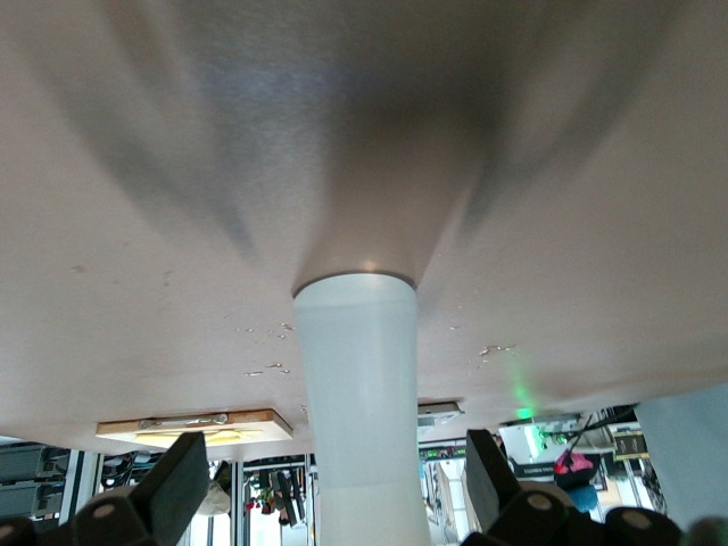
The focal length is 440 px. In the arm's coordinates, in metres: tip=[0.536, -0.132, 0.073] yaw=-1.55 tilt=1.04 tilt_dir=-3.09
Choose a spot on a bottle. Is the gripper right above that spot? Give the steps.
Bottle: pixel (358, 374)
Going straight down, the gripper lands at: (328, 245)
Gap right in the image ≈ 0.009 m
Gap up in the image ≈ -0.041 m
Image right, in the arm's axes = (cos(yaw), sin(yaw)) = (cos(-1.55), sin(-1.55)) = (0.021, -1.000)
Image up, in the arm's axes = (-sin(yaw), cos(yaw)) = (1.000, 0.021)
Move = gap right × image right + gap up × image up = 0.009 × (0.021, -1.000) + (-0.041) × (1.000, 0.021) = (-0.041, -0.010) m
New position = tip + move = (0.536, -0.132) + (-0.041, -0.010) = (0.495, -0.142) m
Length of the move = √((-0.041)² + (-0.010)²) = 0.042 m
Lined up (within 0.02 m)? 0.042 ≥ 0.02, so no
